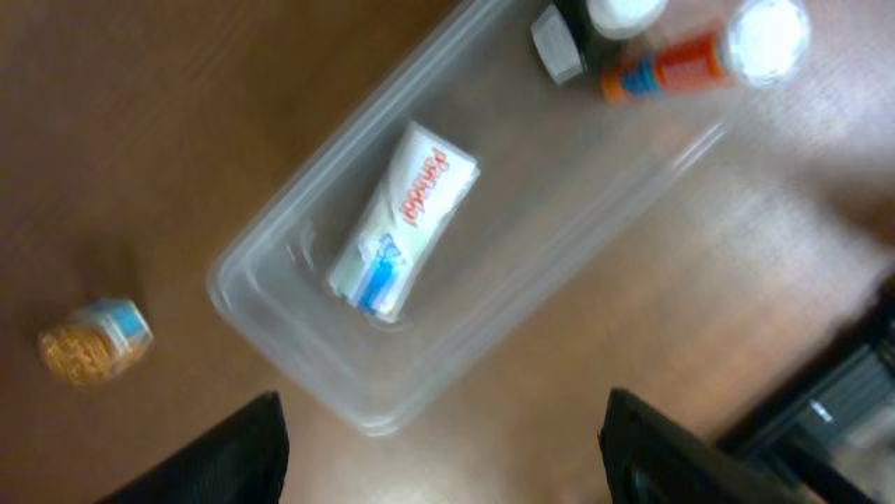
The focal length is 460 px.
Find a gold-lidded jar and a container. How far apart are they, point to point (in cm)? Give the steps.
Gold-lidded jar: pixel (91, 347), depth ≈ 29.2 cm
Container: pixel (582, 158), depth ≈ 32.9 cm
Gap in the image plane ≈ 35.4 cm
Depth gap = 32.9 - 29.2 = 3.7 cm
Distance = sqrt(gap in the image plane^2 + depth gap^2) = sqrt(35.4^2 + 3.7^2) = 35.6 cm
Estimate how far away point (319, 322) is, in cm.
34.7
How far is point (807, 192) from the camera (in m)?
0.34
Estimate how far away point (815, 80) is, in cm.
32.6
